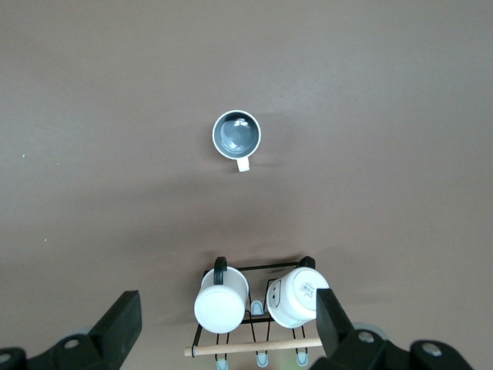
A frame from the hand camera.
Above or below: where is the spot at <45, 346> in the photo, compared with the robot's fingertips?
below
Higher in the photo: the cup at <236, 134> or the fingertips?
the cup at <236, 134>
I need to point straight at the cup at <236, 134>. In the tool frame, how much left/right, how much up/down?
left by 8 mm and up by 111 mm
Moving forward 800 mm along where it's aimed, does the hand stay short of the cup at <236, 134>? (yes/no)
no
